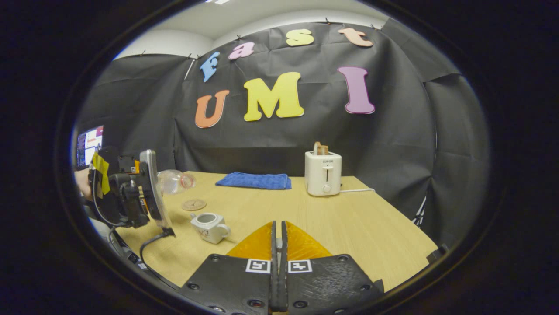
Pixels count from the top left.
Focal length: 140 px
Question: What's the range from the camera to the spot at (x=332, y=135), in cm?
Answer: 64.3

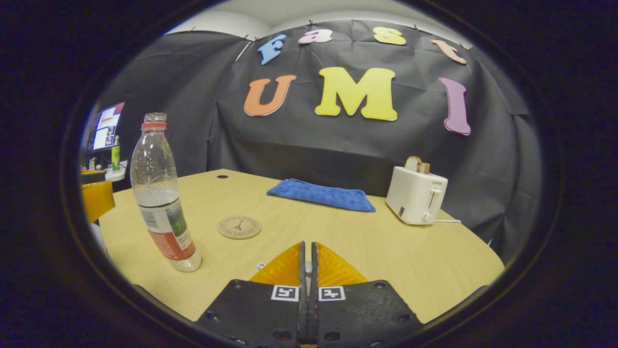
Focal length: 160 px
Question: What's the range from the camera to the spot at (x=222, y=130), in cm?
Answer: 85.2

